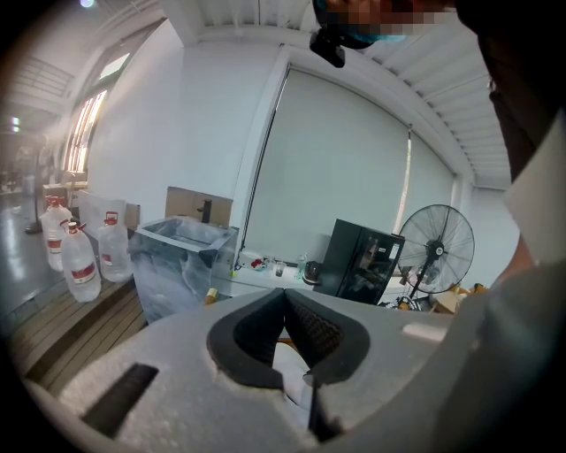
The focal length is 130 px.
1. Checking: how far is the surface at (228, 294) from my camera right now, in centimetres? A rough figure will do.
approximately 106 cm
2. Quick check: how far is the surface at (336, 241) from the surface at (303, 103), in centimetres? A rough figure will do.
approximately 140 cm
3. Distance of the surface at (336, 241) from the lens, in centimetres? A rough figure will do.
approximately 103 cm
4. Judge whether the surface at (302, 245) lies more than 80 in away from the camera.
no
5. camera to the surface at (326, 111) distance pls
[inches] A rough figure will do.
approximately 44 in
